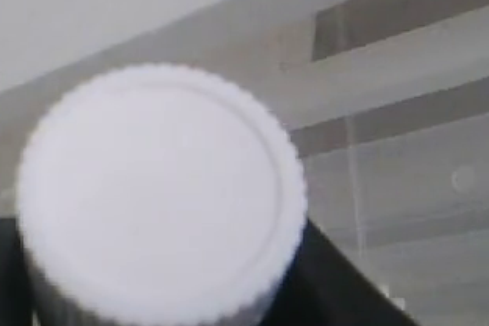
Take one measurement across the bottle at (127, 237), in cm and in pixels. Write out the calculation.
True span ≈ 3.4 cm
Endpoints: (17, 182), (266, 306)
Span in the image = √((266 - 17)² + (306 - 182)²) = 278 px
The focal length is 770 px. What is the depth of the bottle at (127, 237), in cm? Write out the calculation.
Depth = focal length · true span / span in the image = 770 · 3.4 / 278 = 9.4 cm
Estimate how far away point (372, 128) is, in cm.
28.3
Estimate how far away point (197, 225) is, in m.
0.096
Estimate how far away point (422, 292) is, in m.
0.380
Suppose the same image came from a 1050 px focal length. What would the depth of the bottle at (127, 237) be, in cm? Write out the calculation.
Depth = focal length · true span / span in the image = 1050 · 3.4 / 278 = 12.8 cm
